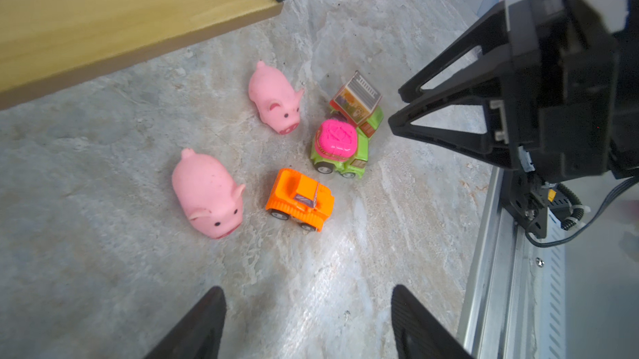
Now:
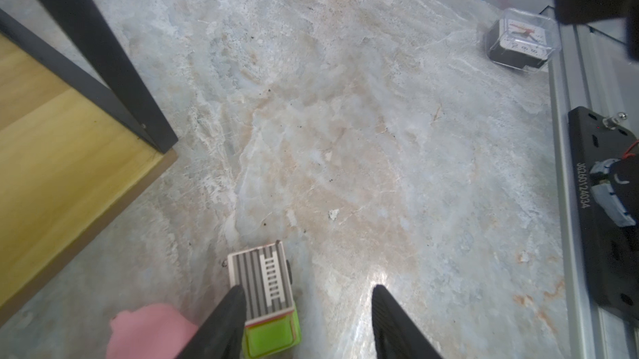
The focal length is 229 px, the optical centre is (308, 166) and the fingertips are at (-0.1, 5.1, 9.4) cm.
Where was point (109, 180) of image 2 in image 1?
[246, 0]
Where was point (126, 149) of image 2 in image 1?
out of view
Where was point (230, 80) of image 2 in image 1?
out of view
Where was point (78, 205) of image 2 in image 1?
[228, 3]
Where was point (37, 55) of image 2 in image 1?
out of view
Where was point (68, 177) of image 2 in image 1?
out of view
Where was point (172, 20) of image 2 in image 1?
out of view
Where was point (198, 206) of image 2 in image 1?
[290, 46]
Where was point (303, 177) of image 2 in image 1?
[353, 63]
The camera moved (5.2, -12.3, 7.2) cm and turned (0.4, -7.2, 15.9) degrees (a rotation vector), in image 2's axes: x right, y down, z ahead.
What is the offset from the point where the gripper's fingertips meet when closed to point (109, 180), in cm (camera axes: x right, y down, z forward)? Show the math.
Match in image 1: (246, 0)
Lens distortion: small, but non-square pixels can throw off triangulation
Estimated depth ≈ 13.2 cm
Right of the camera = (x − centre x) × depth ÷ focal length = (109 − 308) × 13.2 ÷ 229 = -11.5 cm
Down from the camera = (y − centre y) × depth ÷ focal length = (180 − 166) × 13.2 ÷ 229 = 0.8 cm
From the fingertips = (right, down, depth) − fingertips = (-11.5, 0.8, 13.2) − (-0.1, 5.1, 9.4) = (-11.4, -4.3, 3.8) cm
Is that point where the fingertips would close? no
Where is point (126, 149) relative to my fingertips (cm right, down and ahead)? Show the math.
Match in image 1: out of view, so can't triangulate
Estimated depth ≈ 14.0 cm
Right of the camera = (x − centre x) × depth ÷ focal length = (126 − 308) × 14.0 ÷ 229 = -11.1 cm
Down from the camera = (y − centre y) × depth ÷ focal length = (149 − 166) × 14.0 ÷ 229 = -1.0 cm
From the fingertips = (right, down, depth) − fingertips = (-11.1, -1.0, 14.0) − (-0.1, 5.1, 9.4) = (-11.0, -6.1, 4.6) cm
Is that point where the fingertips would close? no
